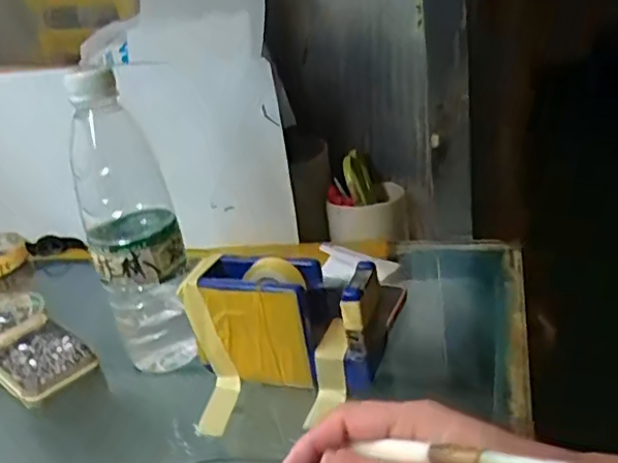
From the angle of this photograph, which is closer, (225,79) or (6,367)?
(6,367)

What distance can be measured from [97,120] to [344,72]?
1.074 feet

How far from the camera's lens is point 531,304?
2.261ft

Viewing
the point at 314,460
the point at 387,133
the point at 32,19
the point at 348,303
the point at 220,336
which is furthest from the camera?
the point at 32,19

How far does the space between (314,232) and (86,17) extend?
39.5 cm

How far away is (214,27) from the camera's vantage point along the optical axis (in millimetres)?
623

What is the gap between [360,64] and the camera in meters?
0.670

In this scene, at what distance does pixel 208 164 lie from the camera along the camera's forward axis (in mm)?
612

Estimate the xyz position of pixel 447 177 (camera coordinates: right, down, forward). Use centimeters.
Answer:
(17.1, -6.7, 76.4)

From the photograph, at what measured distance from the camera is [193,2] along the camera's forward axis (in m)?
0.627

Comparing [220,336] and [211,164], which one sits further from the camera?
[211,164]

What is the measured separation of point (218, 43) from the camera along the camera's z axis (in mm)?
622

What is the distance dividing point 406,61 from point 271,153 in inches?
6.34

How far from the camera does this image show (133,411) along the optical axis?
2.428 feet

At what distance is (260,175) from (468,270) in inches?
8.61

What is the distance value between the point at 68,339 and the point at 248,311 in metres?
0.197

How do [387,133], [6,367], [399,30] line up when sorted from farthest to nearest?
[387,133] → [399,30] → [6,367]

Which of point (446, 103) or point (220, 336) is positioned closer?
point (220, 336)

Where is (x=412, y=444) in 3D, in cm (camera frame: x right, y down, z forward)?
(4.7, 9.7, 28.2)

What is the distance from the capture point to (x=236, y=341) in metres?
0.437

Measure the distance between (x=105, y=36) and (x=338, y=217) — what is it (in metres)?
0.336

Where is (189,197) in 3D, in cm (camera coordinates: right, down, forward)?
(-12.3, -3.5, 64.2)

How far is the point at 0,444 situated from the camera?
27.64 inches
